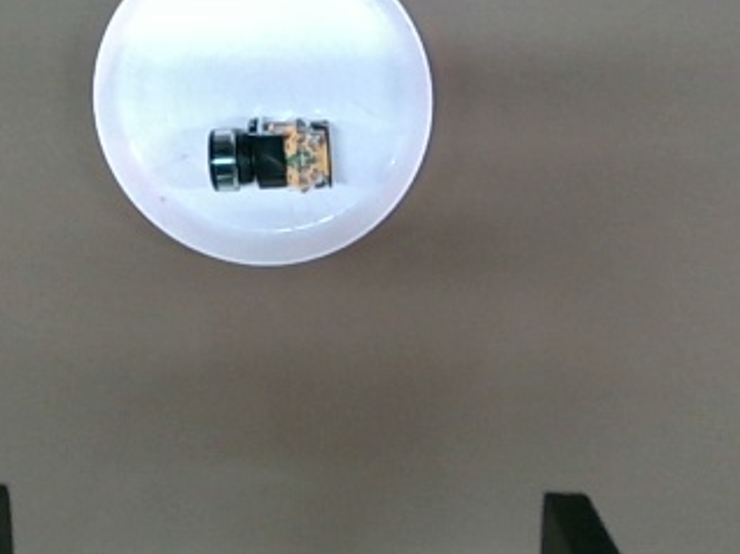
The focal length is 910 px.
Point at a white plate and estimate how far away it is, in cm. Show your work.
Location: (253, 24)
Edges: (94, 98), (430, 98)
Apparent size = 430 - 94 = 336 px
Actual size: about 18.4 cm
Distance = focal length * actual size / apparent size = 910 * 18.4 / 336 = 49.8 cm
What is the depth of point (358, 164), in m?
0.518
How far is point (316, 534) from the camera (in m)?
0.586
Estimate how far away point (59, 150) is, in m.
0.519
